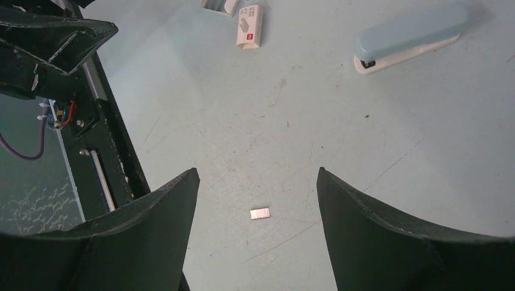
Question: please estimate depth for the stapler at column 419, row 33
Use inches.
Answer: ~9.8 in

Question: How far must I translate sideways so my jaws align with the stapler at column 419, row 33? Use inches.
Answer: 6.1 in to the right

